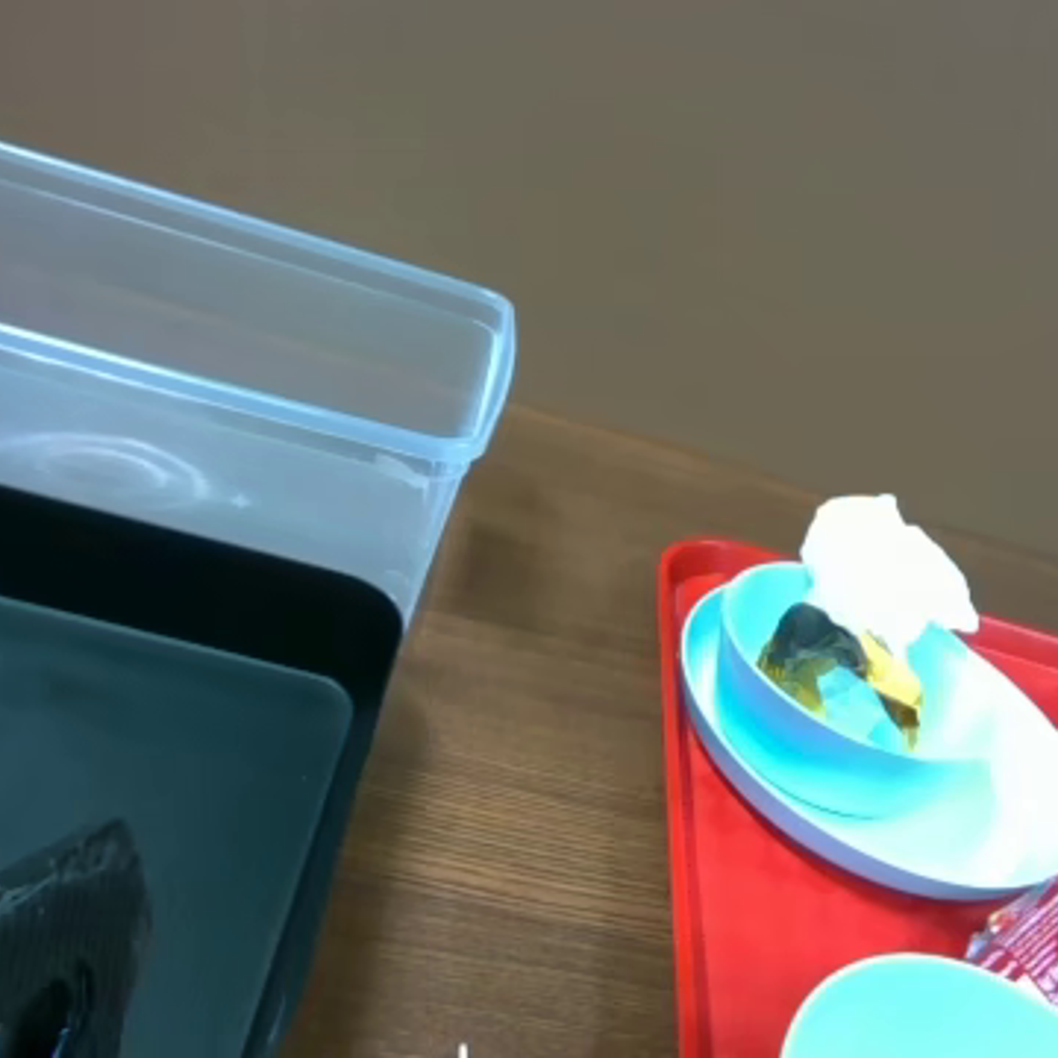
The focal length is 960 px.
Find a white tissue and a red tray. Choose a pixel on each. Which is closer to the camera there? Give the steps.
White tissue: pixel (886, 574), depth ~ 38.7 cm
Red tray: pixel (753, 886), depth ~ 32.9 cm
Comparison: 32.9 < 38.7
Answer: red tray
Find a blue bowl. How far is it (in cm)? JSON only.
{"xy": [859, 777], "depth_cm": 34.2}
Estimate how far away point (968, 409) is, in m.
0.618
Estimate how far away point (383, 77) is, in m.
0.515
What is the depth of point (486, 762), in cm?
34.1
